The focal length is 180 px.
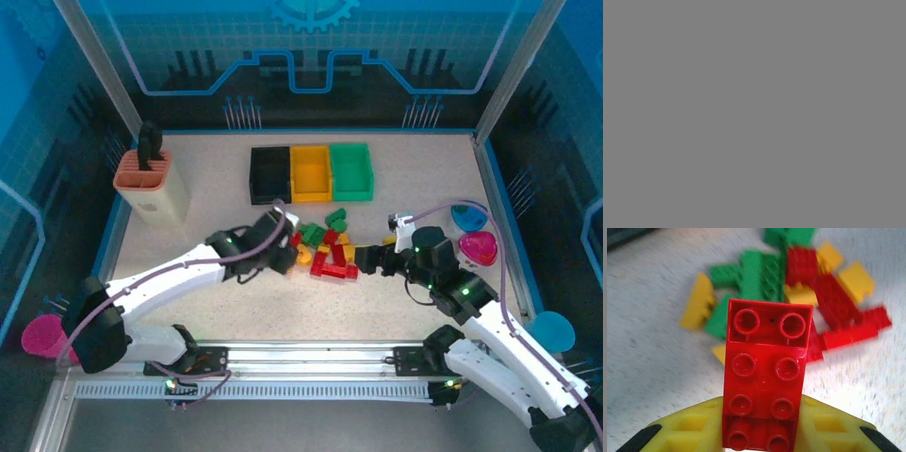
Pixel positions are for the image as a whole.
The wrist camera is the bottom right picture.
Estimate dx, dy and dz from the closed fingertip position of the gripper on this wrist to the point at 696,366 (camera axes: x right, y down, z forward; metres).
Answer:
(-0.073, -0.003, 0.122)

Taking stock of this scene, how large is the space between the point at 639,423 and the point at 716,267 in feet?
0.640

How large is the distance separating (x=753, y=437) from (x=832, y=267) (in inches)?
8.20

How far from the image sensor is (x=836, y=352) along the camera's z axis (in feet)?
0.752

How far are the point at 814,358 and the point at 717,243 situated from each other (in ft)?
0.630

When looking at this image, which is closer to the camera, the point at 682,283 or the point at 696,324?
the point at 696,324

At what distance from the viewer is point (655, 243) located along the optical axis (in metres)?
0.232

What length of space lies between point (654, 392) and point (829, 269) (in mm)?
250

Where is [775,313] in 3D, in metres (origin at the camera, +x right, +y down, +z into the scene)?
(0.007, -0.010, 0.067)

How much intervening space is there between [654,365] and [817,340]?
0.625 ft

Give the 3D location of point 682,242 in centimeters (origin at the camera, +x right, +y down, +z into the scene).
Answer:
(-9.7, -12.7, 23.5)

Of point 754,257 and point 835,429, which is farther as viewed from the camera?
point 754,257

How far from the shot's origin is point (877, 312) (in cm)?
22.0

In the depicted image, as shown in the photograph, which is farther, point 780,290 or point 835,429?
point 780,290

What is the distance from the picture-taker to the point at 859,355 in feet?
0.757

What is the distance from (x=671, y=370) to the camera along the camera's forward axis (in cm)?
21.2

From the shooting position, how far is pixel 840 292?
0.216 m

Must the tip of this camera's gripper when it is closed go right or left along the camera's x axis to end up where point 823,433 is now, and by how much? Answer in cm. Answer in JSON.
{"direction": "right", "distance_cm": 2.0}

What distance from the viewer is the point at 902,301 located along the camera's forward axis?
246 millimetres

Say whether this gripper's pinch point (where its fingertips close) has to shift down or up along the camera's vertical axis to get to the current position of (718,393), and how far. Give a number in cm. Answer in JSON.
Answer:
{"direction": "down", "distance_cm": 2.9}

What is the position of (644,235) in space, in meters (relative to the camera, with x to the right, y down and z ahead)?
(-0.137, -0.128, 0.221)

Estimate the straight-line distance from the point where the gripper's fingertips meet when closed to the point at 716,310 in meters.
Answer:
0.129

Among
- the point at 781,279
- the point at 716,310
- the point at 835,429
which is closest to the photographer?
the point at 835,429

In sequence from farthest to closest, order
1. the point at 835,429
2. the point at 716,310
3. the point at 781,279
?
the point at 781,279 > the point at 716,310 > the point at 835,429

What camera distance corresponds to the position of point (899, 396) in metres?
0.227

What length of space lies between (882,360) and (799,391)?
21.8 centimetres

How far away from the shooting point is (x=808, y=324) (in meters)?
0.066
